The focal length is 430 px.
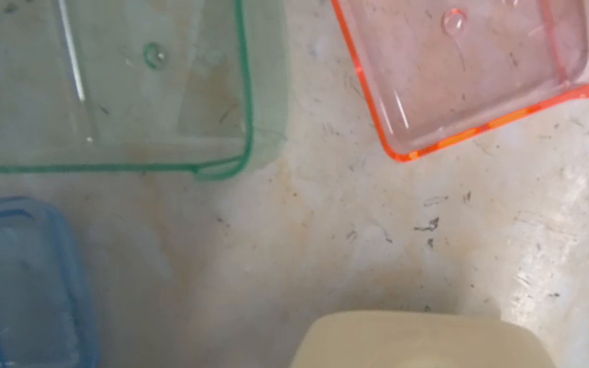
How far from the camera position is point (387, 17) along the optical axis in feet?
0.361

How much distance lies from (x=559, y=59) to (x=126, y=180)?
11.7cm

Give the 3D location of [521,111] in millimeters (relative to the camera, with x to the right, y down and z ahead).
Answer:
(59, -18, 104)

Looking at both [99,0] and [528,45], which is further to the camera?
[99,0]

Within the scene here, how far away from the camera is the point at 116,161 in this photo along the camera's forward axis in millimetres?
132

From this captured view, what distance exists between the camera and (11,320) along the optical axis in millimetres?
144

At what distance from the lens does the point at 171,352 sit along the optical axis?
0.136 meters

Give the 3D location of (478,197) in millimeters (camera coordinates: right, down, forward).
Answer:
(50, 3, 109)

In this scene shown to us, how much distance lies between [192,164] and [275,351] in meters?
0.054

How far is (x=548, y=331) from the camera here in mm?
108

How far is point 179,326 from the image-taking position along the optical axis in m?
0.134

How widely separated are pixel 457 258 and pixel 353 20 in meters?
0.064

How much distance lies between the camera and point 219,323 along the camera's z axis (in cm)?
13.1

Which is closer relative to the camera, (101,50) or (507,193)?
(507,193)

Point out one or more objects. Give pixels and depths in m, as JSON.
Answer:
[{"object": "green tray", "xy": [95, 16], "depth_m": 0.129}]

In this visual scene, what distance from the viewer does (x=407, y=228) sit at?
4.53 inches

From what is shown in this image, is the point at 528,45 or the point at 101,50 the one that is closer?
the point at 528,45

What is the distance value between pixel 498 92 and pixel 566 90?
1.8 centimetres
